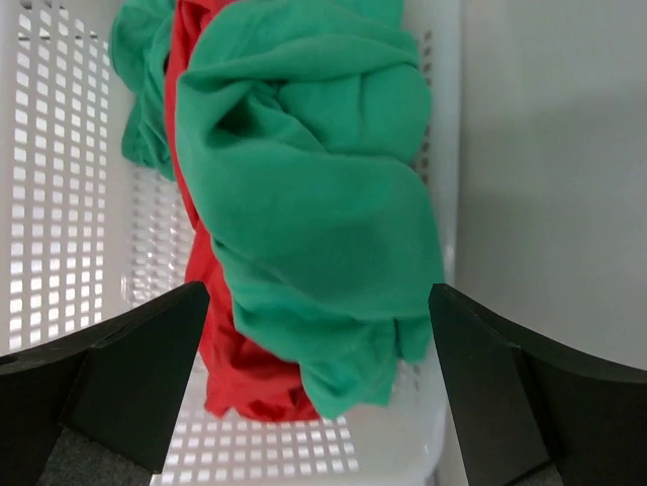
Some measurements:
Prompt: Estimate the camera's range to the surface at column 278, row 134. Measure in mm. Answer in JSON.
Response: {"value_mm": 169}

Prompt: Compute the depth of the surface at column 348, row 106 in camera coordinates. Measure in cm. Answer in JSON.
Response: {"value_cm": 19.4}

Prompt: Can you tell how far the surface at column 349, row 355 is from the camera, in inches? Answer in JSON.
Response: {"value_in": 8.7}

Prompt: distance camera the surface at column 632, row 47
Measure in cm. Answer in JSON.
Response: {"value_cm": 15.8}

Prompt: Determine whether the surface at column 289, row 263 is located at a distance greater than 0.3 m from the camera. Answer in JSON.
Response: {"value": false}

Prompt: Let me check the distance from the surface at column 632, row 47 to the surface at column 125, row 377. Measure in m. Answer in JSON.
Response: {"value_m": 0.212}

